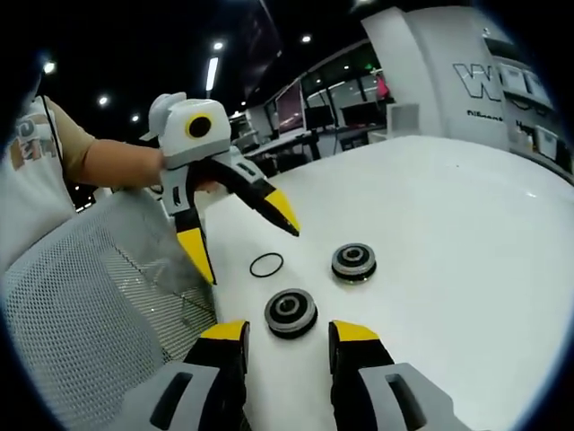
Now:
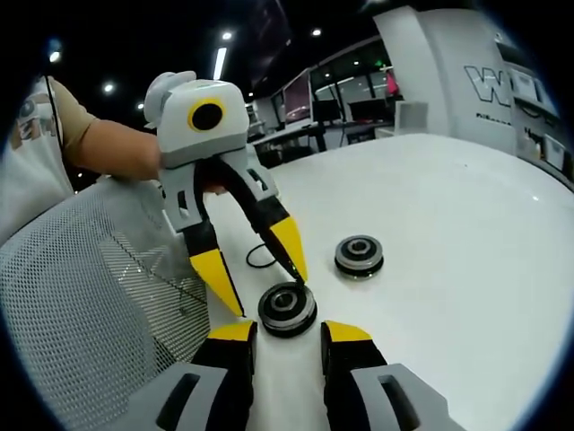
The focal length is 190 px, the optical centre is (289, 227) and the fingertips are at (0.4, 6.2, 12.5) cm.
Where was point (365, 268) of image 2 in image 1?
[360, 273]
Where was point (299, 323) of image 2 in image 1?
[301, 325]
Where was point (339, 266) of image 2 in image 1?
[336, 272]
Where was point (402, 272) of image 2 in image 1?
[394, 275]
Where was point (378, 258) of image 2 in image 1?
[371, 263]
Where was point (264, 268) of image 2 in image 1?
[266, 276]
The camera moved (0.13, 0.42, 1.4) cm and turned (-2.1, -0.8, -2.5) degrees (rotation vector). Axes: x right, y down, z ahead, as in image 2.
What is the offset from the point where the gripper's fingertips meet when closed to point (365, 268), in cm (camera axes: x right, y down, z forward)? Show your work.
Match in image 1: (360, 273)
Lens distortion: small
With the camera's turn undone = (360, 273) rotated by (2.1, 0.8, 2.5) degrees = (361, 269)
Disparity in x = 361 − 365 = -4 px, too small to triangulate
Depth by eye ≈ 14.1 cm
Right of the camera ≈ 6.1 cm
Down from the camera ≈ 3.3 cm
From the fingertips = (right, down, depth) − fingertips = (6.1, 3.3, 14.1) − (0.4, 6.2, 12.5) = (5.7, -2.9, 1.6) cm
Between the fingers? no
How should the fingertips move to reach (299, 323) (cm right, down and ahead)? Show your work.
Match in image 1: (301, 325)
Lens distortion: small
With the camera's turn undone = (301, 325) rotated by (2.1, 0.8, 2.5) degrees = (299, 317)
Disparity in y = 317 − 323 = -6 px, too small to triangulate
Depth by eye ≈ 11.4 cm
Right of the camera ≈ 0.7 cm
Down from the camera ≈ 6.3 cm
From the fingertips = (right, down, depth) − fingertips = (0.7, 6.3, 11.4) − (0.4, 6.2, 12.5) = (0.3, 0.1, -1.1) cm
Between the fingers? yes
